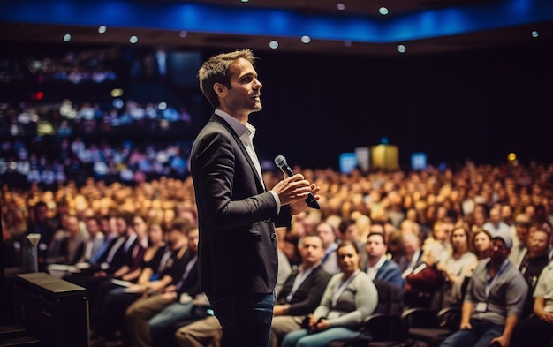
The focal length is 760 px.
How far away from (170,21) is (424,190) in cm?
468

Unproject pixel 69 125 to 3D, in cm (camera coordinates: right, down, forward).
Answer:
(-449, -103, 1647)

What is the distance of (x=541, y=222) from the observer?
6488mm

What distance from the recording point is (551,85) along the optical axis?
1733cm

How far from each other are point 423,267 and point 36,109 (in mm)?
12195

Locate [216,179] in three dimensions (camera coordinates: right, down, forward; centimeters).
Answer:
(-17, 2, 215)

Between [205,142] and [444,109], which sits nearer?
[205,142]

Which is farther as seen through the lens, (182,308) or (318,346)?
(182,308)

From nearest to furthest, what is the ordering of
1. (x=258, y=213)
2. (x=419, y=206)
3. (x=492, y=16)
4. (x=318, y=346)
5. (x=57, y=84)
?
(x=258, y=213) → (x=318, y=346) → (x=419, y=206) → (x=492, y=16) → (x=57, y=84)

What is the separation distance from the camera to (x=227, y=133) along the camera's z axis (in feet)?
7.35

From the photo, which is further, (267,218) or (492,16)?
(492,16)

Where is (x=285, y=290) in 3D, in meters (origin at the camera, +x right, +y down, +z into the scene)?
(0.07, 0.89, 5.75)

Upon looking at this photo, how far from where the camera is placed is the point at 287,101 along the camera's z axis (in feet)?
59.9

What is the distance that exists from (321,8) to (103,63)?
623 cm

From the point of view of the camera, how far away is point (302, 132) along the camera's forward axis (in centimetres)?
1862

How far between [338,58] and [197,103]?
3.91m

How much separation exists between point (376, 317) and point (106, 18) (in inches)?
271

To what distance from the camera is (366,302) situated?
5.14 metres

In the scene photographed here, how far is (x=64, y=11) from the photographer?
10.1 metres

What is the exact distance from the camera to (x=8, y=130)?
15.6 metres

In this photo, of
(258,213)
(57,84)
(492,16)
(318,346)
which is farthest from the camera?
(57,84)

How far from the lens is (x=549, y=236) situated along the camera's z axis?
5.78 meters

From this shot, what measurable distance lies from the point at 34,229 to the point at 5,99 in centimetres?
806
